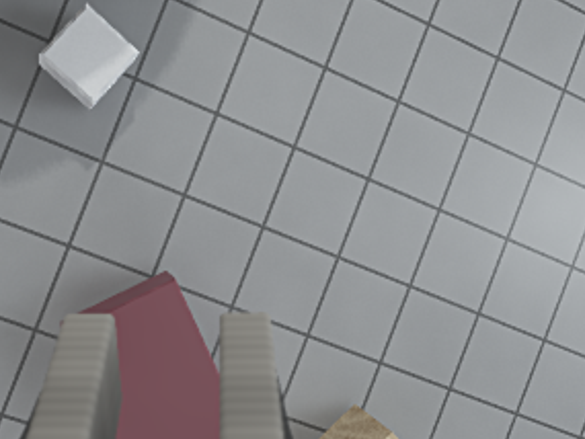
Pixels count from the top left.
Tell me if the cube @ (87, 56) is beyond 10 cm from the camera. yes
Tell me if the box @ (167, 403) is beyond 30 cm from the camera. no
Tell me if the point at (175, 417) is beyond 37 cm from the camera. no
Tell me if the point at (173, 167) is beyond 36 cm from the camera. no
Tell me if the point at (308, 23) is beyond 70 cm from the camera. no
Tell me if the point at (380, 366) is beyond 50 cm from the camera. no
